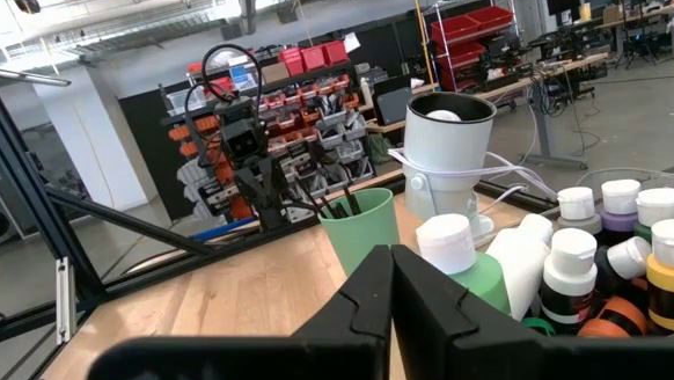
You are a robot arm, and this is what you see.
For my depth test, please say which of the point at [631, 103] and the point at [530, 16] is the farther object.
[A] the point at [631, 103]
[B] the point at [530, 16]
[B]
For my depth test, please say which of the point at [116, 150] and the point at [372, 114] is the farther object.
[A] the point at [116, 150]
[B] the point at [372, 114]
[A]
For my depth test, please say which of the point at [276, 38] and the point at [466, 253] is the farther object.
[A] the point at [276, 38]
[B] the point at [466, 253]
[A]
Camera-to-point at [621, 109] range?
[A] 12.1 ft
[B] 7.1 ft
[A]
